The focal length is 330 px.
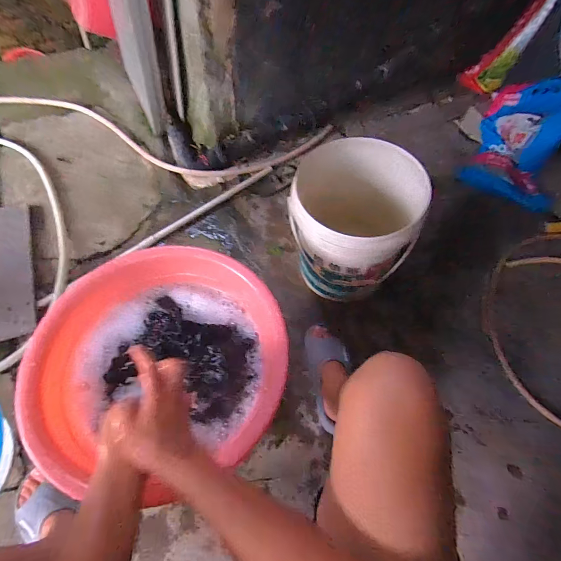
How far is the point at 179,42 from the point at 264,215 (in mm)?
609

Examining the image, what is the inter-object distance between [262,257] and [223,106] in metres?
0.534

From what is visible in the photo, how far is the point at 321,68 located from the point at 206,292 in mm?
948

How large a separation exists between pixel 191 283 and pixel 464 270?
1030 millimetres

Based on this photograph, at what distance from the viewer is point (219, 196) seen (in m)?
1.190

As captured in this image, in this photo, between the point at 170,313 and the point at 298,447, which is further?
the point at 298,447

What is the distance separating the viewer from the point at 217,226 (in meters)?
1.126

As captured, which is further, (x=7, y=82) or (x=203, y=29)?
(x=7, y=82)

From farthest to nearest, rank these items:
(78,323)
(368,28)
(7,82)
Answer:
(7,82) → (368,28) → (78,323)

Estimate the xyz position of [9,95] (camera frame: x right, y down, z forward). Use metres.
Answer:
(-1.211, -0.823, 1.453)

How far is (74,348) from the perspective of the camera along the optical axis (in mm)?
630

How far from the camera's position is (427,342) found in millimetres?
1042

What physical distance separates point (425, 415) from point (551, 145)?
1.079 metres

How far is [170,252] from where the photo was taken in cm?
73.5

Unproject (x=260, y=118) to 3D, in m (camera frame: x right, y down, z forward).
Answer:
(-0.073, -0.592, 1.195)

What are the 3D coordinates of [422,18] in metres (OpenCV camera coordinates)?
(0.515, -0.954, 1.197)

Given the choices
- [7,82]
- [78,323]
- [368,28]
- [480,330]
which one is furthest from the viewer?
[7,82]

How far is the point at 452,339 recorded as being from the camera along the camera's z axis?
1.011 m

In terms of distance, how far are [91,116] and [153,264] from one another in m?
1.058

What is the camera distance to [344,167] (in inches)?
32.53

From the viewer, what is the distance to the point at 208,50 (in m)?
0.914

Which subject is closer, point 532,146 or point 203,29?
point 203,29

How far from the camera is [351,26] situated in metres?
1.102
